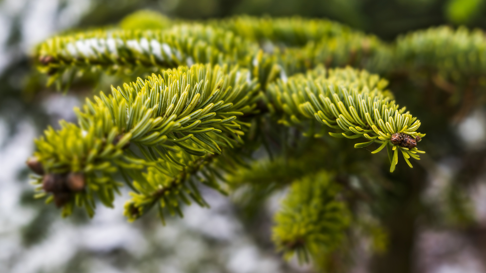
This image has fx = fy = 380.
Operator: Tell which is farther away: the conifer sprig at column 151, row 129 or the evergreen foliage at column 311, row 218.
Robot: the evergreen foliage
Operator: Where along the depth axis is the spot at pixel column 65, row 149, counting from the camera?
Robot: 13.1 centimetres
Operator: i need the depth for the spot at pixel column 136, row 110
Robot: 14.4 centimetres
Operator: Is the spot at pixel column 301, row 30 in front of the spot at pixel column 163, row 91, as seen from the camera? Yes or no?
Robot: no
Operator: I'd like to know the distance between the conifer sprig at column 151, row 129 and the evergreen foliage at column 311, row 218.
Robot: 12.5 centimetres
